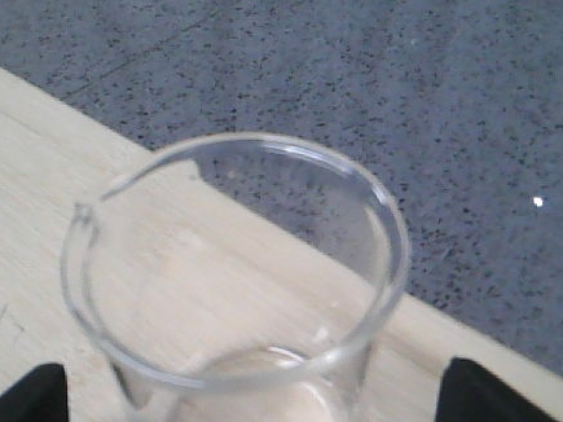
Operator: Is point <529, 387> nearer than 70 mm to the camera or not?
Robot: no
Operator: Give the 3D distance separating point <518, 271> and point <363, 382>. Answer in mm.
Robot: 73
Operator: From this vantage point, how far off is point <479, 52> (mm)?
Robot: 284
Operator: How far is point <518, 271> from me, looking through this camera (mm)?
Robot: 189
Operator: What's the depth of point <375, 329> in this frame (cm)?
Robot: 14.8
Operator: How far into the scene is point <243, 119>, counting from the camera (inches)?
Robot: 9.8
